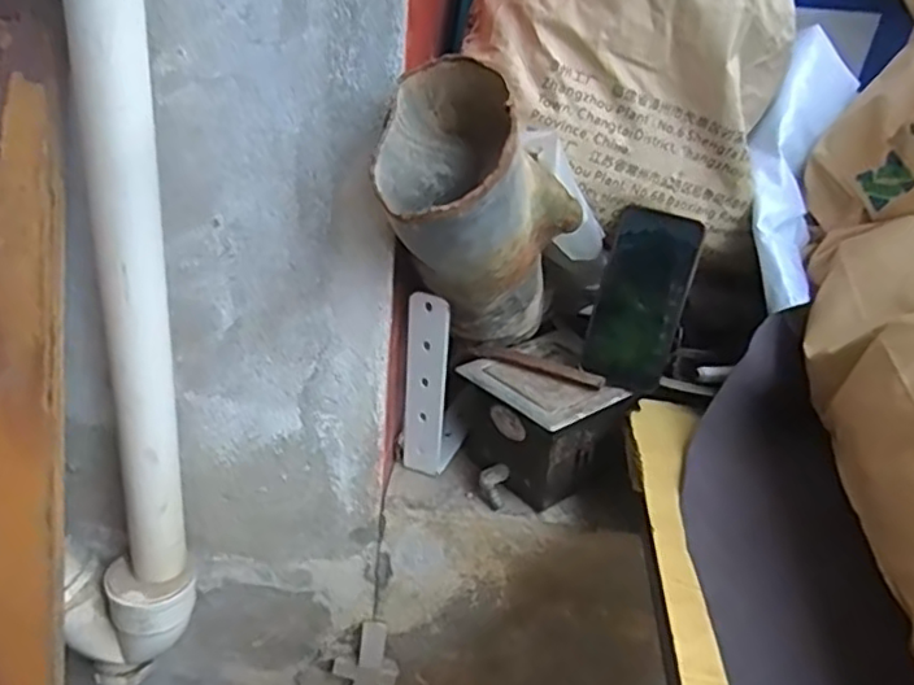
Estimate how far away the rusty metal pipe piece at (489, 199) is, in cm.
60.7
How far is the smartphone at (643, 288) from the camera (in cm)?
68.0
